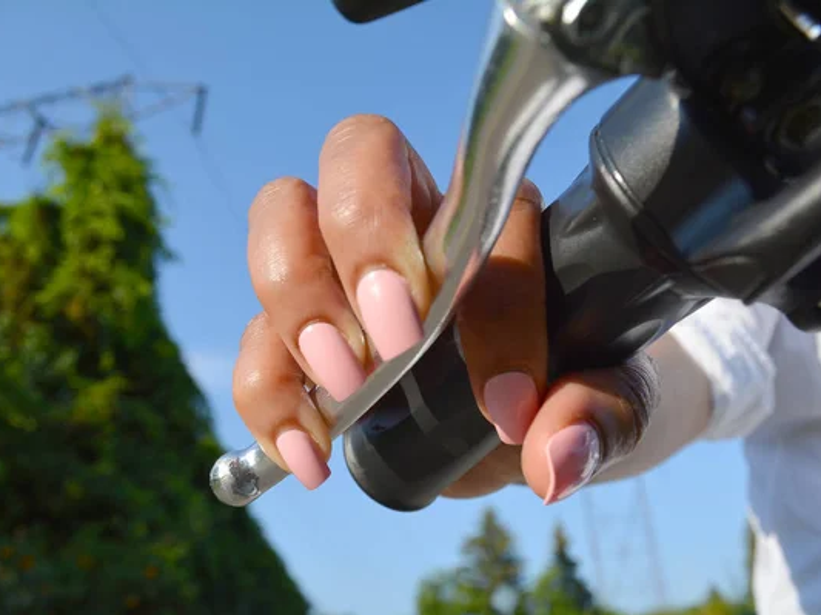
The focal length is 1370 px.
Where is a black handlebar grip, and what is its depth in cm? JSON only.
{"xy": [581, 290], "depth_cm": 29.9}
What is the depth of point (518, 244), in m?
0.310
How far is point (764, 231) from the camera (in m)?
0.252
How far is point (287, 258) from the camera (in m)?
0.328
